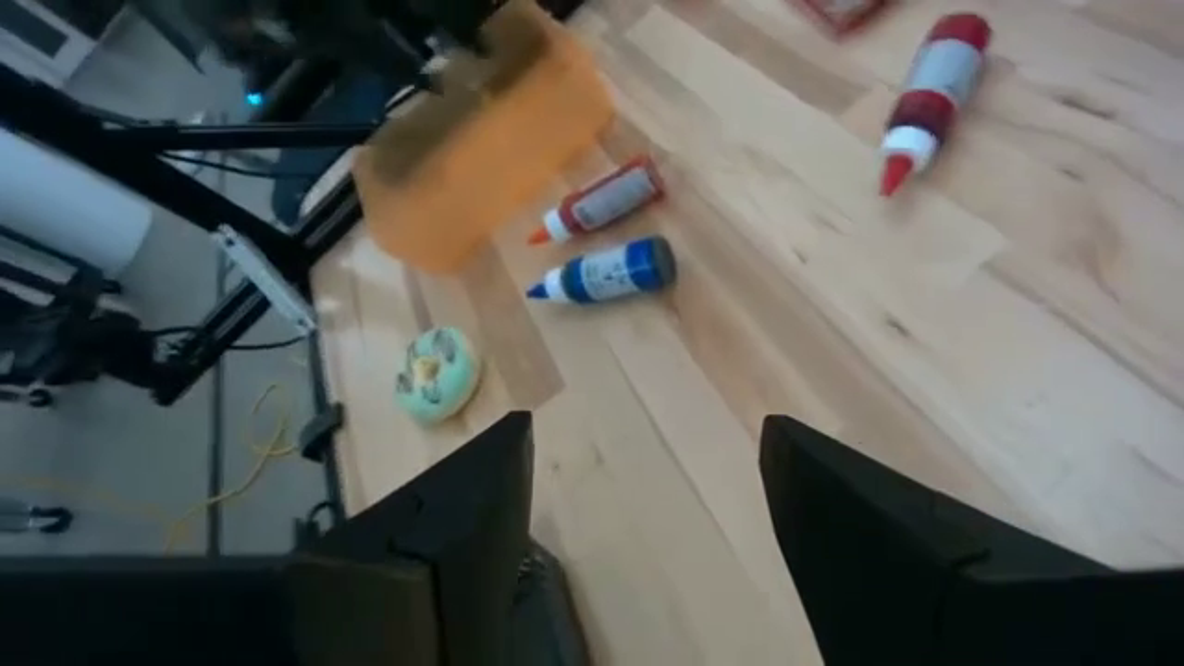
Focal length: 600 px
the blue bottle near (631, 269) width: 33 mm.
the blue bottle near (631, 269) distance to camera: 418 mm.
